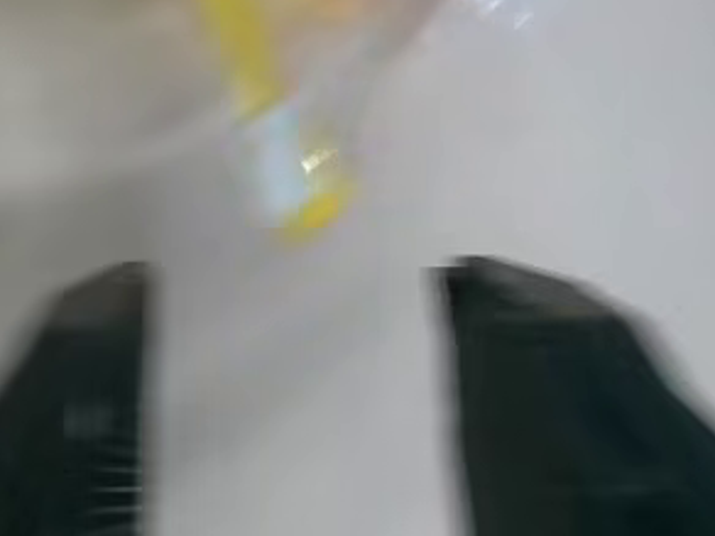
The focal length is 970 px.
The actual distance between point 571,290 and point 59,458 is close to 5 centimeters.
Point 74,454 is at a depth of 7 centimeters.
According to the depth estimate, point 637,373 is 8 centimeters from the camera.
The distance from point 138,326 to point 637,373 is 4 centimeters.
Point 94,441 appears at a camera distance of 7 centimeters.
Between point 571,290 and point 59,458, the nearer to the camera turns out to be point 59,458.
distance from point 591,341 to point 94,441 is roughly 4 centimeters
